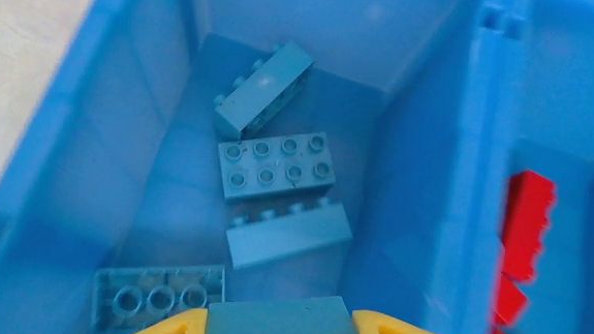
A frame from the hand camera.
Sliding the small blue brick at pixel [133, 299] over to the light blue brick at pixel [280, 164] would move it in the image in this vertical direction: up.
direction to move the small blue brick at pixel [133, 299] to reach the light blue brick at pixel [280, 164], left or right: right
